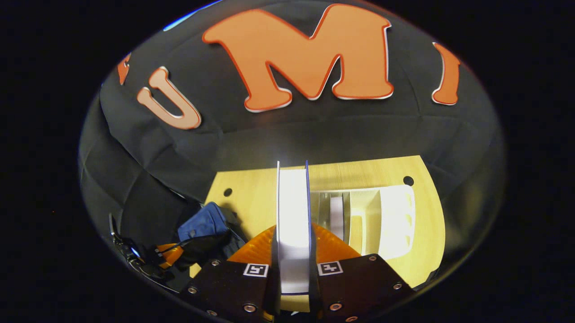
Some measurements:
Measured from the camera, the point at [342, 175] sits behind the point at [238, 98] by 10.8 inches.
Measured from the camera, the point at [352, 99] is 10.9 inches away.
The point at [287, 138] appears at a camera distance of 17.7 inches.
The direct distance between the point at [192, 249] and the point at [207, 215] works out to 6.8 inches.
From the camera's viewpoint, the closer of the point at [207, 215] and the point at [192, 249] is the point at [192, 249].
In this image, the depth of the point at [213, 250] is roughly 14.5 inches.
